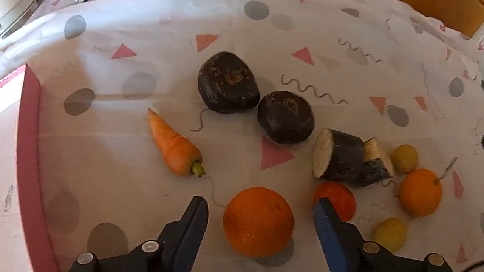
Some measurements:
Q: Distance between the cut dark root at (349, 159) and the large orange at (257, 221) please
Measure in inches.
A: 2.9 in.
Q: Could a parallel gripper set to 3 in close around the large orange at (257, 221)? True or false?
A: True.
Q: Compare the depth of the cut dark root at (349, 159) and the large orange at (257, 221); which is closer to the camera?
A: The large orange.
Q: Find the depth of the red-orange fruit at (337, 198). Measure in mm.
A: 138 mm.
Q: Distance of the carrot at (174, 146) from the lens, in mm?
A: 136 mm.
